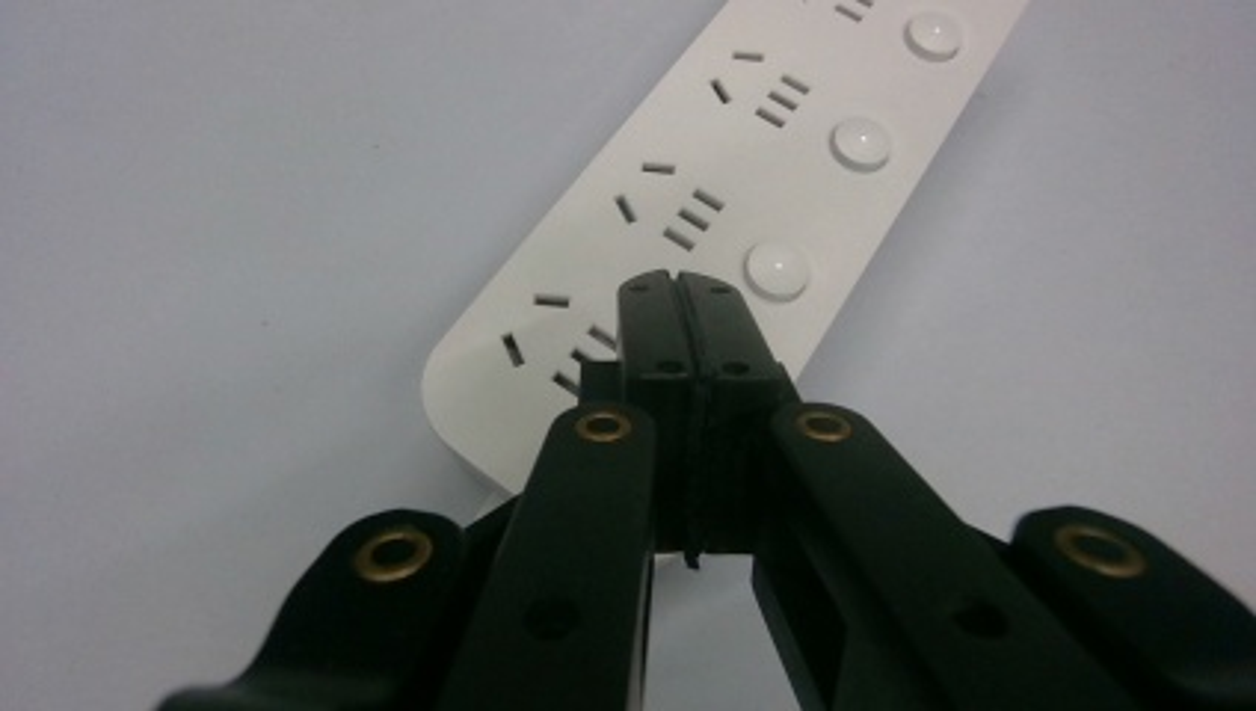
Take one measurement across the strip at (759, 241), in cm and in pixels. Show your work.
Physical size ≈ 7.1 cm
Endpoints: (622, 125), (836, 307)
Size in the image = √((836 - 622)² + (307 - 125)²) = 281 px
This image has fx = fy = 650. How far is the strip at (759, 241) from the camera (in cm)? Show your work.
Distance = focal length × physical size / size in the image = 650 × 7.1 / 281 = 16.4 cm
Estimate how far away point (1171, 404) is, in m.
0.17
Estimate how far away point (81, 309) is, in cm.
17.4
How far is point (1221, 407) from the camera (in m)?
0.17
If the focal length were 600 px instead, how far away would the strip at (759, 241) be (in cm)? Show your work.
Distance = focal length × physical size / size in the image = 600 × 7.1 / 281 = 15.2 cm
